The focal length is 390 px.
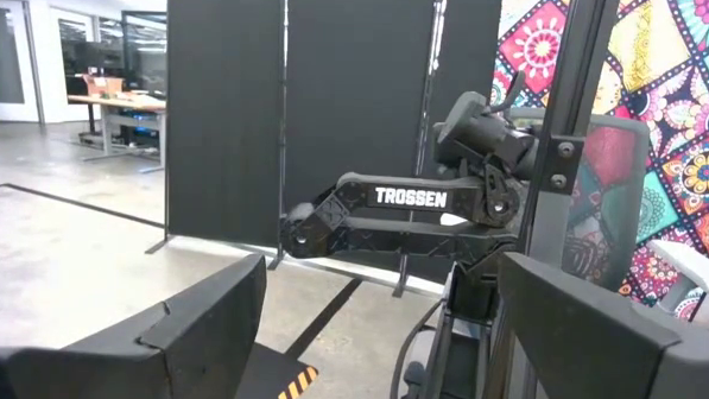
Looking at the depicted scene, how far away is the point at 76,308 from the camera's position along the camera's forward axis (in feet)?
5.843

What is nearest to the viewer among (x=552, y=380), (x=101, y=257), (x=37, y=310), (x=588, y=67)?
(x=552, y=380)

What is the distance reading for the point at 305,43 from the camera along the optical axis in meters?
1.895

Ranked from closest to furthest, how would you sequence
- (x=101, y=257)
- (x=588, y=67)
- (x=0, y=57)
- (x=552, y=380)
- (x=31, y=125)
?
(x=552, y=380) → (x=588, y=67) → (x=101, y=257) → (x=0, y=57) → (x=31, y=125)

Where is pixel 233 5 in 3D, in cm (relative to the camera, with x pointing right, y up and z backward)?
(-62.0, 99.3, -195.6)

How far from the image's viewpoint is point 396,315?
1.833 m

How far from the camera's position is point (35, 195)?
310.2 centimetres

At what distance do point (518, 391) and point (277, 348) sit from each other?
1.479 metres

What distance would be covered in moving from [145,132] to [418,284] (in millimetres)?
3837

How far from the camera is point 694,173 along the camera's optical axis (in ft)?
3.595

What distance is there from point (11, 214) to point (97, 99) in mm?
1916

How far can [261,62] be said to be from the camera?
1.987 metres

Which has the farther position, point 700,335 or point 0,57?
point 0,57

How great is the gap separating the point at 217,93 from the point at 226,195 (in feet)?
1.892

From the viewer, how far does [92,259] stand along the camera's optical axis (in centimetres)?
222.2

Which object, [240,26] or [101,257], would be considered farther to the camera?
[101,257]

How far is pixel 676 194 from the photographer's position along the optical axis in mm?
1120

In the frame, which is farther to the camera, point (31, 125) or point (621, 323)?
point (31, 125)

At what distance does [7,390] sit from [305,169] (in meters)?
2.032

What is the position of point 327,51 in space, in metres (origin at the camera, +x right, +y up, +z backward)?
(-0.133, 0.718, -1.871)

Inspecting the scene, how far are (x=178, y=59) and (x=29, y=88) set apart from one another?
181.75 inches

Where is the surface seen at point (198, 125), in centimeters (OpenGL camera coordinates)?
(-88.5, 42.2, -217.8)

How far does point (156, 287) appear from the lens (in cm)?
199.9
